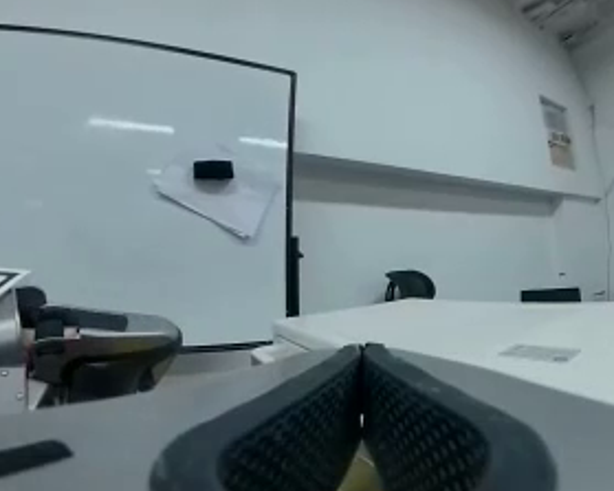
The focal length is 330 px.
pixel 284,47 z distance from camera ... 1174 mm.
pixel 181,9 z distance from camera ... 1037 mm.
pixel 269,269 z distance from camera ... 989 mm.
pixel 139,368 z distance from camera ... 231 mm.
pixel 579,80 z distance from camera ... 2083 mm.
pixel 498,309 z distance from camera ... 355 mm.
